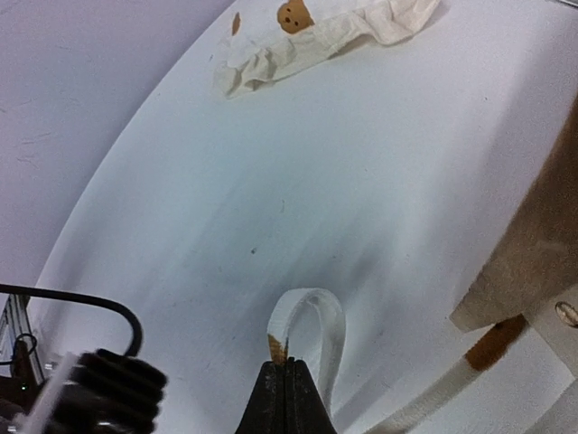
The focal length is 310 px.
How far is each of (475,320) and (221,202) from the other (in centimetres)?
21.2

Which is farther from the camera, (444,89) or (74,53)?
(74,53)

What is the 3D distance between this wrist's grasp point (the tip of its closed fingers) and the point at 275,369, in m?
0.010

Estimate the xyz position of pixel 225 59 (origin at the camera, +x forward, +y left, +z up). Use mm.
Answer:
(298, 61, 169)

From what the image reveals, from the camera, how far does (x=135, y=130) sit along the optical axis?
0.405m

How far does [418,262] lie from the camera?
173 mm

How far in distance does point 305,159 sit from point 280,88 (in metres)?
0.099

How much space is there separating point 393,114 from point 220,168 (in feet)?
0.523

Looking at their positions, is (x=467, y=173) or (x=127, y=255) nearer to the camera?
(x=467, y=173)

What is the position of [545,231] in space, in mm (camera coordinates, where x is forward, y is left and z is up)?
(133, -149, -8)

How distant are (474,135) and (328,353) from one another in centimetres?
17.6

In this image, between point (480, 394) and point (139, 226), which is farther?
point (139, 226)

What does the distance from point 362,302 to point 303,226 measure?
0.225 ft

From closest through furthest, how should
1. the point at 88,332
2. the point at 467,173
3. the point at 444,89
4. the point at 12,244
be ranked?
the point at 467,173 → the point at 444,89 → the point at 88,332 → the point at 12,244

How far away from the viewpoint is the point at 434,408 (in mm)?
135

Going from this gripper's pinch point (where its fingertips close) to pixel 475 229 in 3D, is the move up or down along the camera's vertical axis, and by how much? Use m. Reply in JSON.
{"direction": "up", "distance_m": 0.045}

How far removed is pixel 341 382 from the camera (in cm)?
16.5

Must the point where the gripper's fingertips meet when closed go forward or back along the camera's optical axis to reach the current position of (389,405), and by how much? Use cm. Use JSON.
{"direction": "forward", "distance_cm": 5.3}

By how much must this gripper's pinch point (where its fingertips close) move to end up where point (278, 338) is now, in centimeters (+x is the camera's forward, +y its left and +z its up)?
(0.9, 0.2, 0.9)

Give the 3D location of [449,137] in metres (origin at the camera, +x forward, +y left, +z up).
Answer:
(0.192, -0.117, 0.056)

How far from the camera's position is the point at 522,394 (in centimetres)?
11.4

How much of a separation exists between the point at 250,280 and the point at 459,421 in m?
0.167

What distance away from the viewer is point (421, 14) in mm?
225

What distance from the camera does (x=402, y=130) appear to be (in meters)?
0.212

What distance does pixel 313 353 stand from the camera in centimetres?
18.0

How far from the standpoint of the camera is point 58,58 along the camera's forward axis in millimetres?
318

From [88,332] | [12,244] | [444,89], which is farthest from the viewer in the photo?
[12,244]
